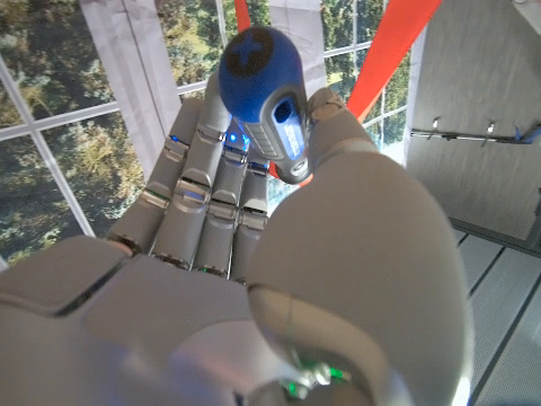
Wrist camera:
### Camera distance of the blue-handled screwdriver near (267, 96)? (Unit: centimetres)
8.6 centimetres

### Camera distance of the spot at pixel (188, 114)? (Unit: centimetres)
12.2 centimetres

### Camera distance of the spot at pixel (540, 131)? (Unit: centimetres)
150.0 centimetres

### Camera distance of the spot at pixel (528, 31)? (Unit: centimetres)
140.1 centimetres

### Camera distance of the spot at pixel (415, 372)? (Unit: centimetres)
4.3 centimetres

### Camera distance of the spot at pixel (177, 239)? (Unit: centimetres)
9.6 centimetres

